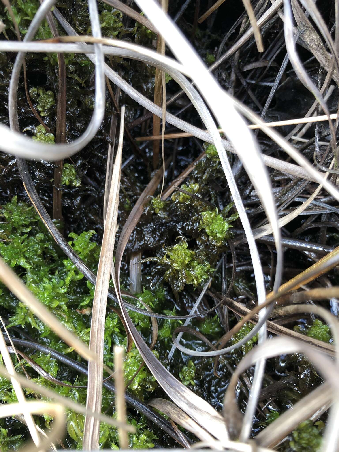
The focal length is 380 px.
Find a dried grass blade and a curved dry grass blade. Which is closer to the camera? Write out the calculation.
Dried grass blade: pixel (102, 302), depth ≈ 7.8 cm
Curved dry grass blade: pixel (234, 136), depth ≈ 5.7 cm
Depths: 5.7 < 7.8
Answer: curved dry grass blade
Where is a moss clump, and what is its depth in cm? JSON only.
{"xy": [182, 266], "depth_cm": 8.8}
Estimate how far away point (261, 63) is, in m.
0.094
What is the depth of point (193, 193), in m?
0.092
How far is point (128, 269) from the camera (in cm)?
9.7
